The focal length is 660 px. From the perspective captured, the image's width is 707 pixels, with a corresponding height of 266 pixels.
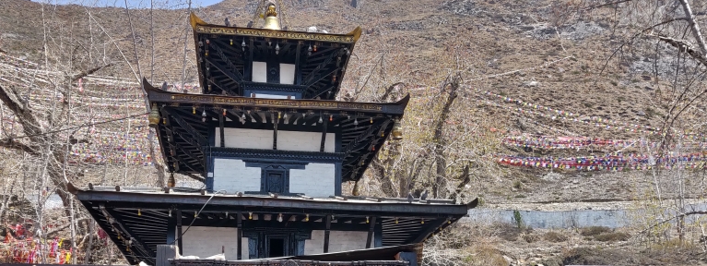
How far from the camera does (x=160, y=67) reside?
197 ft

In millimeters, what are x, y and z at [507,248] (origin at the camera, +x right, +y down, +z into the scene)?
(9270, 6974, 39899)

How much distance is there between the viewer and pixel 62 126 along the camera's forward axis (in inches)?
891

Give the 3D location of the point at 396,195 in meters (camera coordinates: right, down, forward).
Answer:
(1.87, 2.69, 28.49)

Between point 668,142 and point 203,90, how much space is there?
1143 centimetres

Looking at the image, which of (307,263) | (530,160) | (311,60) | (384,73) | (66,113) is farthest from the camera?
(530,160)

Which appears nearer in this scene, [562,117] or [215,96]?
[215,96]

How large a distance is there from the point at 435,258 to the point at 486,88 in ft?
173

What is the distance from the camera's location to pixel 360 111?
1333cm

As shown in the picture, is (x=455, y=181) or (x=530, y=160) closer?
(x=455, y=181)

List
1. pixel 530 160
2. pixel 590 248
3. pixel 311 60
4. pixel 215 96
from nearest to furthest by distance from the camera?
pixel 215 96
pixel 311 60
pixel 590 248
pixel 530 160

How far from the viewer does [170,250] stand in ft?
32.3

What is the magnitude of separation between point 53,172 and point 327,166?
46.3 ft

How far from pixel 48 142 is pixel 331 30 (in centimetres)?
5729

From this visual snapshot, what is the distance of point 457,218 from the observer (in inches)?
505

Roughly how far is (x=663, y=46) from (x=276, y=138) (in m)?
8.39

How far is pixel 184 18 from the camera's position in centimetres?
2908

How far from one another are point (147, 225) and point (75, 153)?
14.0 m

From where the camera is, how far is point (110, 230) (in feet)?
44.7

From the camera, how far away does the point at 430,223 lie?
13.2 m

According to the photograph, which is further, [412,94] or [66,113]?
[412,94]

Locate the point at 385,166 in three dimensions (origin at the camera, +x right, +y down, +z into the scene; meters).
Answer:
(1.40, 1.47, 28.76)

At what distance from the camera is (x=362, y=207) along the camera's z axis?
12.2 m
